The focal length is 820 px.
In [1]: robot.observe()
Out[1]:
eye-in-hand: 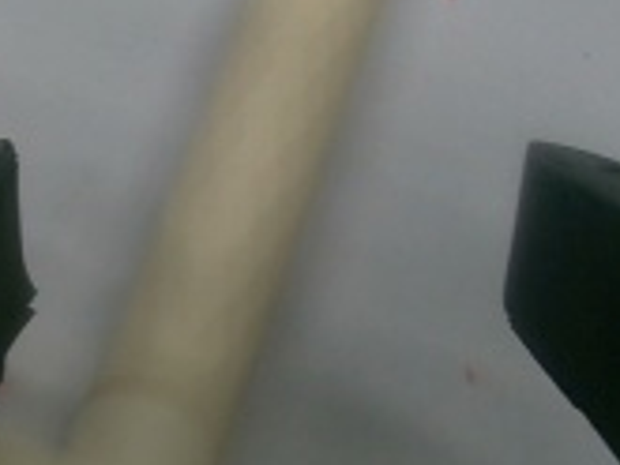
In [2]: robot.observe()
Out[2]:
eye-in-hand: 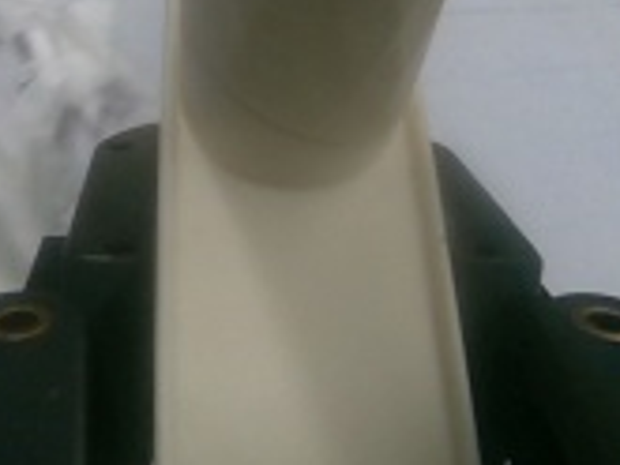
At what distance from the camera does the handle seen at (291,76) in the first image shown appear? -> 0.135 m, roughly.
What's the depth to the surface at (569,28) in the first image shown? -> Close to 0.161 m.
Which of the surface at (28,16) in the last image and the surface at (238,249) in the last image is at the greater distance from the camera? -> My answer is the surface at (28,16) in the last image.
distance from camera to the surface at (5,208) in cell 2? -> 0.185 m, roughly.
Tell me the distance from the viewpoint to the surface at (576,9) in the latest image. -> The surface at (576,9) in the latest image sits about 0.347 m away.
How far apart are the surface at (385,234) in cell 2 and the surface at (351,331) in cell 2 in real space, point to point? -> roughly 0.012 m
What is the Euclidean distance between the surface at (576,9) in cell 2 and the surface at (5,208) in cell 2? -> About 0.257 m apart.
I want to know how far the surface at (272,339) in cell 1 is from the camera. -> The depth is 0.133 m.
